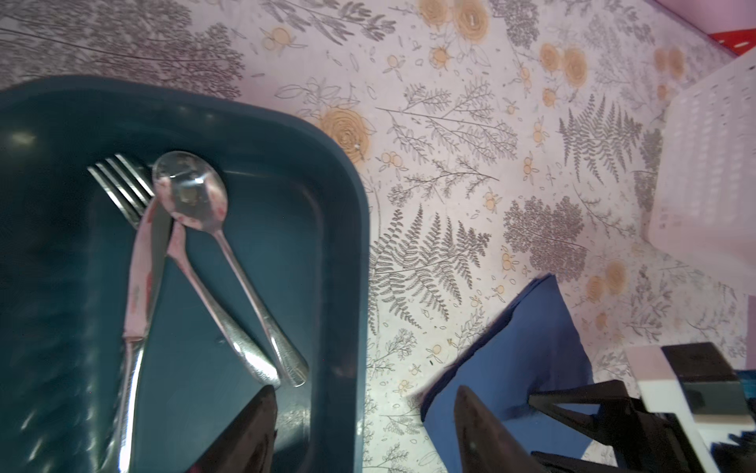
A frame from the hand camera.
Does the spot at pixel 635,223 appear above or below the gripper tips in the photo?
Above.
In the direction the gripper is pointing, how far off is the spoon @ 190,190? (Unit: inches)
3.8in.
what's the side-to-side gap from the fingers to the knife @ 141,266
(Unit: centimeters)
13.7cm left.
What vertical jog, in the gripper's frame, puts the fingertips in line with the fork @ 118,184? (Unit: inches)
2.0in up.
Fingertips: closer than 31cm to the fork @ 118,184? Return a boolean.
True
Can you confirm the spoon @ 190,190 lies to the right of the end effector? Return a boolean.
False
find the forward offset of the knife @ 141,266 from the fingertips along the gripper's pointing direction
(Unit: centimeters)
8.0cm.
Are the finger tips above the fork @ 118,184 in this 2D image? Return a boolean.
False.
